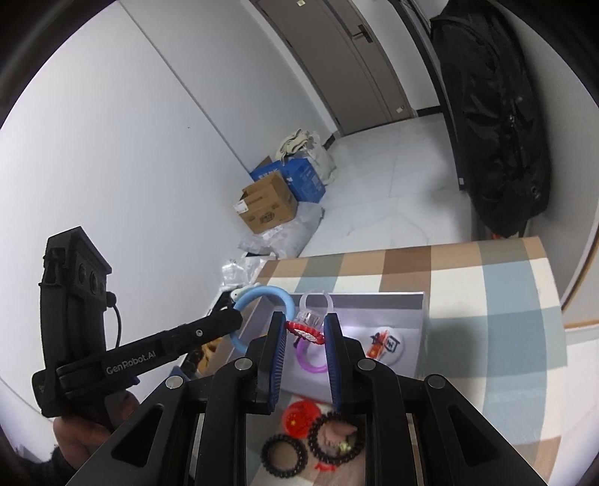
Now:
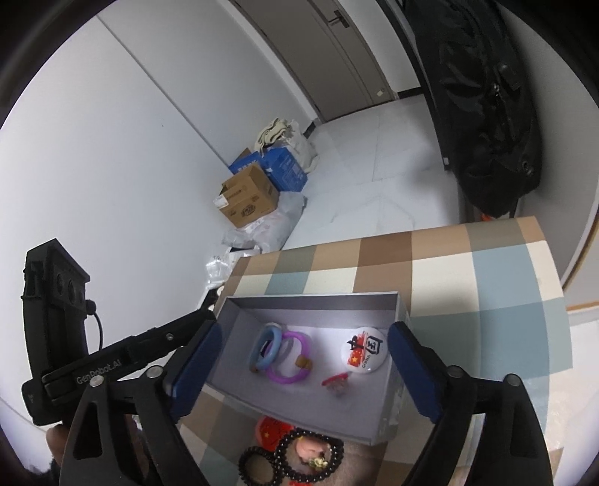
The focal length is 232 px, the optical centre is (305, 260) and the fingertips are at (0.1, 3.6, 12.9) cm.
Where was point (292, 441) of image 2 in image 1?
[321, 425]
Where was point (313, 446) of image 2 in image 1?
[339, 431]
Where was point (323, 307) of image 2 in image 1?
[353, 305]
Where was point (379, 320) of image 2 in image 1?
[403, 320]
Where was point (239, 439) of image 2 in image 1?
[262, 428]
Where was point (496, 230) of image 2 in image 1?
[504, 248]
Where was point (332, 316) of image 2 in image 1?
[359, 315]
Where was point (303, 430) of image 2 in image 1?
[331, 416]
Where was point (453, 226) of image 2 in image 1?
[467, 243]
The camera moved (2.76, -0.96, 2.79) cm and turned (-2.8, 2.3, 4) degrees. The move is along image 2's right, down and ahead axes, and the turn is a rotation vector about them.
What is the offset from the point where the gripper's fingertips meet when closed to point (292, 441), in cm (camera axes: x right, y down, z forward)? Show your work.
Match in image 1: (321, 425)
Lens distortion: too large to triangulate
Estimated depth ≈ 13.5 cm
Right of the camera ≈ -1.0 cm
Down from the camera ≈ 13.7 cm
From the fingertips = (right, down, depth) - fingertips = (-1.0, 13.7, 13.5) - (0.1, 3.6, 12.9) = (-1.1, 10.1, 0.6) cm
Between the fingers? no
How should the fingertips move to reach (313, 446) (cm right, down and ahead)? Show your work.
Match in image 1: (339, 431)
Lens distortion: too large to triangulate
Estimated depth ≈ 13.0 cm
Right of the camera ≈ 0.6 cm
Down from the camera ≈ 13.8 cm
From the fingertips = (right, down, depth) - fingertips = (0.6, 13.8, 13.0) - (0.1, 3.6, 12.9) = (0.5, 10.2, 0.1) cm
Between the fingers? no
